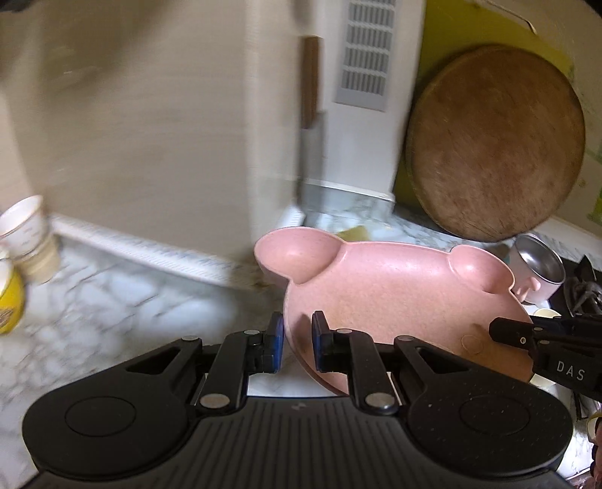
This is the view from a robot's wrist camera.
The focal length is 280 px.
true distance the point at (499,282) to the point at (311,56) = 0.308 meters
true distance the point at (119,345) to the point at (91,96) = 0.301 meters
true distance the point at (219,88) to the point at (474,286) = 0.268 meters
